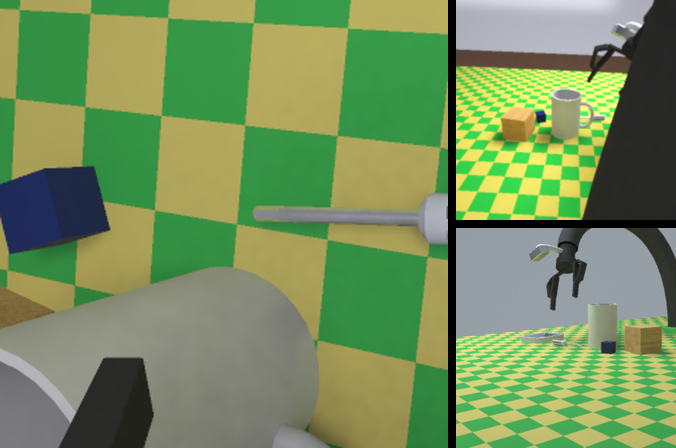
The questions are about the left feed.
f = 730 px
**Question:** I need the actual distance from the mug near column 200, row 441 to the cube near column 51, row 208, not the on-screen one.
**Answer:** roughly 4.7 inches

**Question:** Say the depth of the cube near column 51, row 208.
**Answer:** roughly 11.2 inches

**Question:** Camera-to-mug near column 200, row 441 range?
**Answer:** roughly 7.9 inches

**Question:** Depth estimate for the surface at column 298, row 64, please.
**Answer:** roughly 10.1 inches

**Question:** How far is the surface at column 444, row 441 from the surface at column 298, row 64?
**Answer:** roughly 5.5 inches

**Question:** Estimate depth: the surface at column 132, row 6.
**Answer:** roughly 11.4 inches

**Question:** Is the surface at column 77, row 356 nearer the camera than the surface at column 444, row 441, or is it the reverse?
**Answer:** the surface at column 77, row 356

